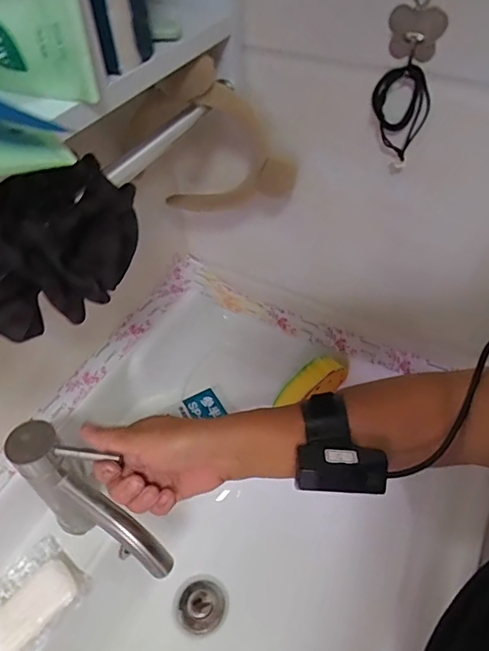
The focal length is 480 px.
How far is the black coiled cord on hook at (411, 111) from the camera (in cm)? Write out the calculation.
Edge pixels: (415, 45), (399, 162)
Actual span ≈ 10.3 cm
Span in the image = sqrt((415 - 399)^2 + (162 - 45)^2) = 118 px
Distance = focal length * actual span / span in the image = 480 * 10.3 / 118 = 41.9 cm
